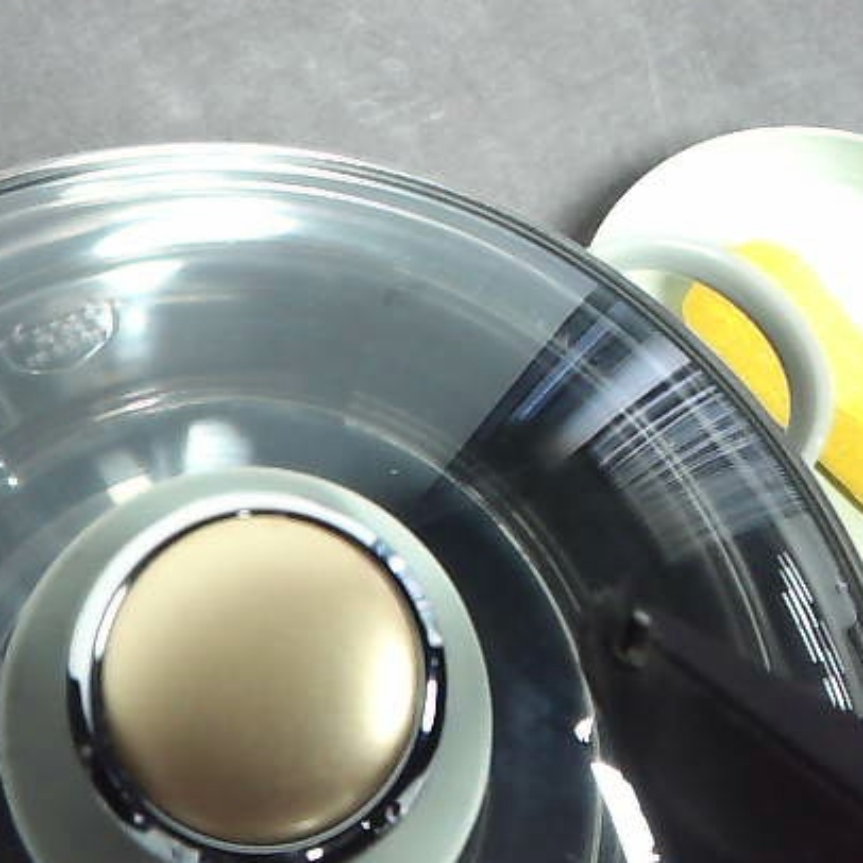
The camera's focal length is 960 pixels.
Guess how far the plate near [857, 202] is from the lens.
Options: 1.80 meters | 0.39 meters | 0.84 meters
0.39 meters
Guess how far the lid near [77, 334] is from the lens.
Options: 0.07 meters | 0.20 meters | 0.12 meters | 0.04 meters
0.20 meters
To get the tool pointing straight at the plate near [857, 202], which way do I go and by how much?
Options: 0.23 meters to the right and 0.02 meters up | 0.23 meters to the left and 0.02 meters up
0.23 meters to the right and 0.02 meters up
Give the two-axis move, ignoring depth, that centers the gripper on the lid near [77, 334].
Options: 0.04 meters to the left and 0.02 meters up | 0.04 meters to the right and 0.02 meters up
0.04 meters to the left and 0.02 meters up
